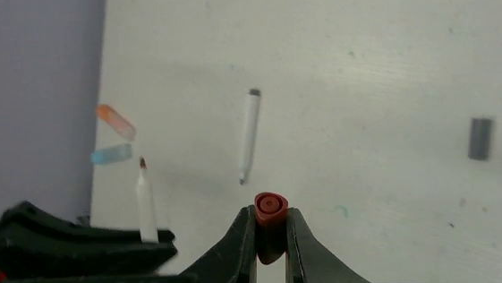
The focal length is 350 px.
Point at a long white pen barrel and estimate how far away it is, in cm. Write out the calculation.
Pixel: (252, 100)
Endpoints: (243, 183), (254, 89)
Apparent span = √((254 - 243)² + (183 - 89)²) = 95 px
True span ≈ 11.1 cm
Distance from the camera = focal length · true span / apparent span = 350 · 11.1 / 95 = 40.9 cm
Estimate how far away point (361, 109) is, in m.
0.32
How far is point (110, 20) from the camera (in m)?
0.62
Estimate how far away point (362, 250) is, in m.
0.32
